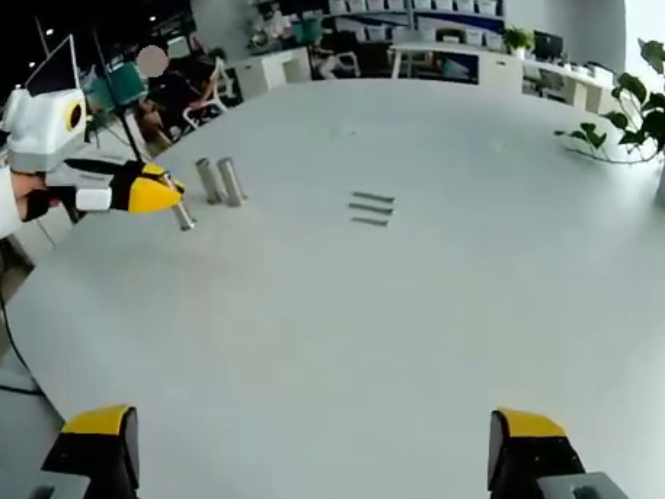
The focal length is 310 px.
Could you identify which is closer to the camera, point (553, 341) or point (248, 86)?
point (553, 341)

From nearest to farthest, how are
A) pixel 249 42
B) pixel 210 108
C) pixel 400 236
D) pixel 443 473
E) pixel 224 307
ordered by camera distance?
pixel 443 473 → pixel 224 307 → pixel 400 236 → pixel 210 108 → pixel 249 42

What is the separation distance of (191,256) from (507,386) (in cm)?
33.2

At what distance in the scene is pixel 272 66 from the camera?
3.188 metres

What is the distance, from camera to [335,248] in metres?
0.304

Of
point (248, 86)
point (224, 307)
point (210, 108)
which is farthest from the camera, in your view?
point (248, 86)

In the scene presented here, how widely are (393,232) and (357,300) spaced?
3.74 inches

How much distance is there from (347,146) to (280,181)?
0.469 feet

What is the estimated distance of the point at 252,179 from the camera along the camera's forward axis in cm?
44.8

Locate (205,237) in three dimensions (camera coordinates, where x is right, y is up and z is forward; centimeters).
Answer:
(-15.1, 1.6, 34.9)

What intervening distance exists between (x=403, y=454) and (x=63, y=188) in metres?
0.329

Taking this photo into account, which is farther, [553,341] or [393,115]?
[393,115]

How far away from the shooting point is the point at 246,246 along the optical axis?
1.061 feet

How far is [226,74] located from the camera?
3.232m

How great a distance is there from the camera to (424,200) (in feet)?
1.152

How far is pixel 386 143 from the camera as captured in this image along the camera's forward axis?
492mm

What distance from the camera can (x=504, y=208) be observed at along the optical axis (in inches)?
12.82

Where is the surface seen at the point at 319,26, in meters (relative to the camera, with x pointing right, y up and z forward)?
(-0.082, 3.147, 3.518)

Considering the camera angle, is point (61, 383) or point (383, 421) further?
point (61, 383)

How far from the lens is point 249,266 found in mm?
297

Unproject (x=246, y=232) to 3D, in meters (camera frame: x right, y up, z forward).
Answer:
(-0.098, 0.021, 0.346)

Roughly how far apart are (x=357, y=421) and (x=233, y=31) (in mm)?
5619

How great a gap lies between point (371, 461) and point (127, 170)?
1.043 feet
